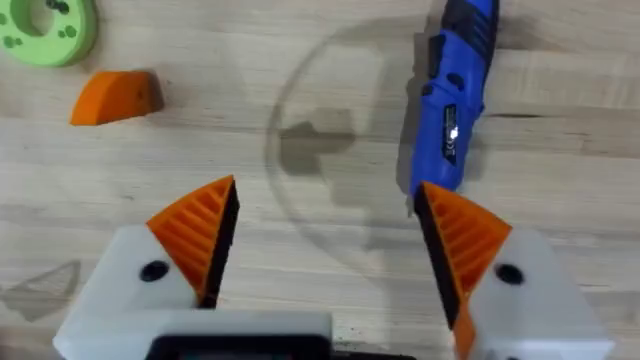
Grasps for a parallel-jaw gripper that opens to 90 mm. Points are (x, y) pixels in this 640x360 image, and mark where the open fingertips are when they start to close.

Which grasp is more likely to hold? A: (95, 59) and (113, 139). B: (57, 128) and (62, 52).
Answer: A

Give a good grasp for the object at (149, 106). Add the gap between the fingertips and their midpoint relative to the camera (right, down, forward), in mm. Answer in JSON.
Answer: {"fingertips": [[61, 77], [149, 118]], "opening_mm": 74, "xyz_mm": [-174, -61, 291]}

